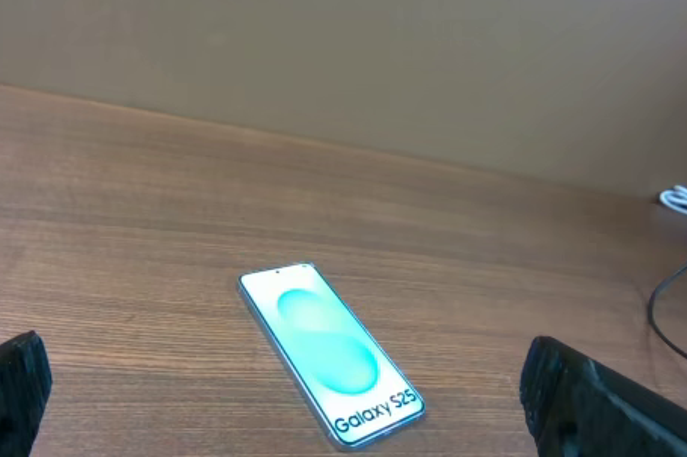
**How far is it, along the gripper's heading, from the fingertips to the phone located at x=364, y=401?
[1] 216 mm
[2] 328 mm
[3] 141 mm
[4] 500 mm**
[3] 141 mm

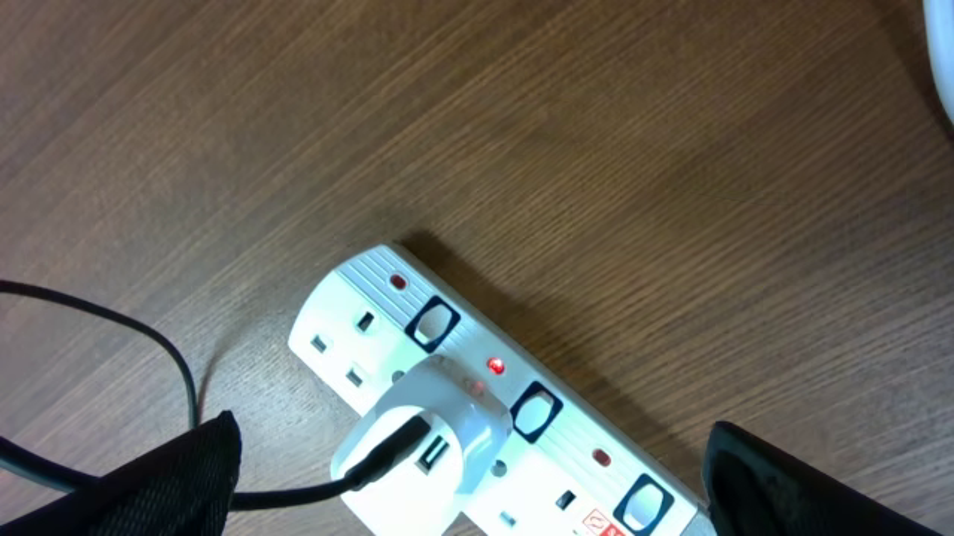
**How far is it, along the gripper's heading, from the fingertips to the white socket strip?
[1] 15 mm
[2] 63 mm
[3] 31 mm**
[2] 63 mm

